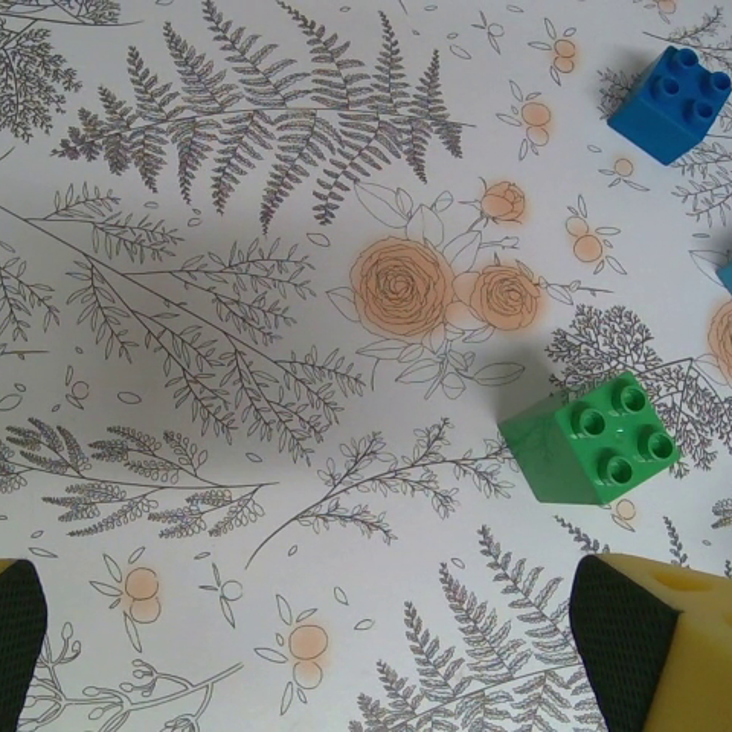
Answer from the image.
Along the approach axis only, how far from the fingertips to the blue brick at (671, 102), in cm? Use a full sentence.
Along the gripper's pointing direction, the blue brick at (671, 102) lies ahead of the fingertips by 18.7 cm.
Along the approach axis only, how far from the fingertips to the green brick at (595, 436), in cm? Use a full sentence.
Along the gripper's pointing direction, the green brick at (595, 436) lies ahead of the fingertips by 8.2 cm.
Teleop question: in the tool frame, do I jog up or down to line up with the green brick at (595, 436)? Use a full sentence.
For pointing at the green brick at (595, 436), the required vertical shift in gripper coordinates is down.
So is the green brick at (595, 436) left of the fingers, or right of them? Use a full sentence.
To line up with the green brick at (595, 436), the gripper must shift right.
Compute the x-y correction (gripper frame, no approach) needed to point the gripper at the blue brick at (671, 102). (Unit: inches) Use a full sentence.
The sideways and vertical offset from the gripper's axis to the blue brick at (671, 102) is 5.8 in right and 2.5 in up.
